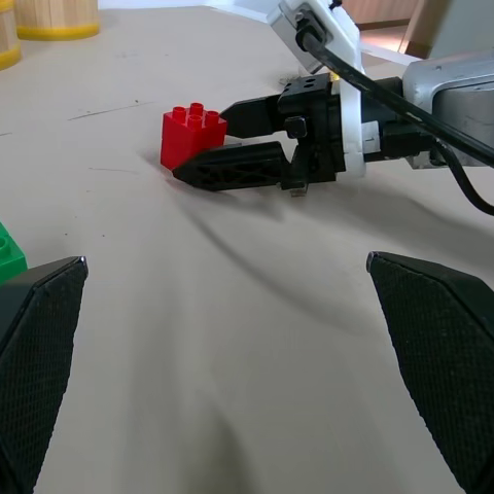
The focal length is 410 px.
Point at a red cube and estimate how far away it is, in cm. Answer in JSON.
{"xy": [191, 129], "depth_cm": 24.9}
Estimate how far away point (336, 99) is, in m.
0.225
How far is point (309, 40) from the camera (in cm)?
20.7
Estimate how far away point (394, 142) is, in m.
0.219
